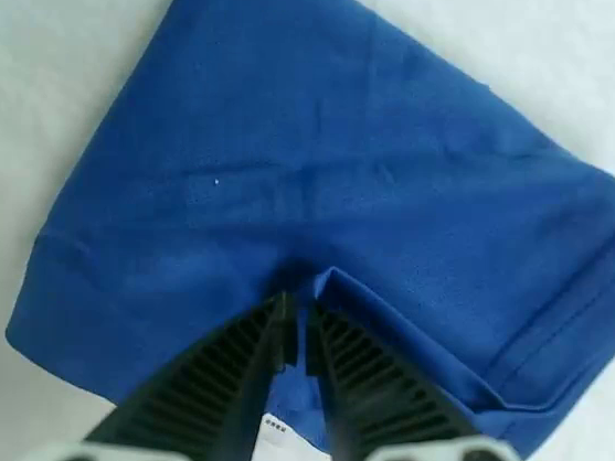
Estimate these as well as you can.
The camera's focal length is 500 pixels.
1. What's the depth to the surface at (368, 227)?
1) 16 cm
2) 32 cm
1) 16 cm
2. what depth is the surface at (396, 11) at
1) 51 cm
2) 16 cm
3) 35 cm
4) 24 cm
2) 16 cm
3. Find how much deeper the surface at (160, 107) is than the surface at (360, 376) in this image.
1) 1 cm
2) 6 cm
3) 3 cm
4) 12 cm
2) 6 cm
4. Does the surface at (300, 244) sit beyond the 8.3 cm mark from the camera?
1) No
2) Yes
2) Yes
5. i need the depth for the surface at (321, 71)
1) 16 cm
2) 10 cm
1) 16 cm
